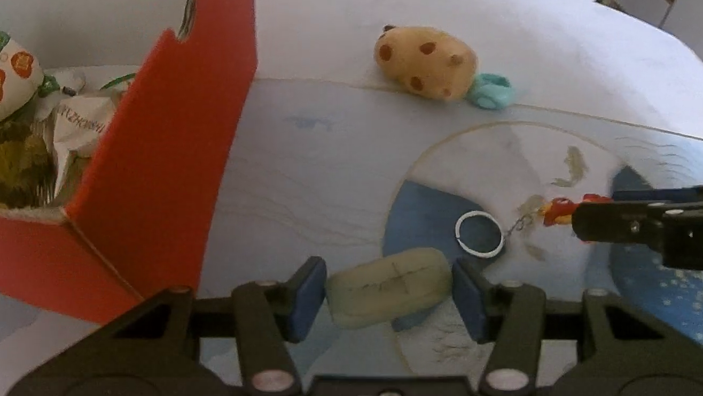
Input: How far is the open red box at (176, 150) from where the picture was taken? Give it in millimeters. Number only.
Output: 145
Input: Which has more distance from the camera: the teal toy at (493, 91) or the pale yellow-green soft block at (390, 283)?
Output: teal toy
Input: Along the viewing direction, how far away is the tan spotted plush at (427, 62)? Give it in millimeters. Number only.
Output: 260
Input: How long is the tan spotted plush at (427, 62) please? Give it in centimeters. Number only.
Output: 7.4
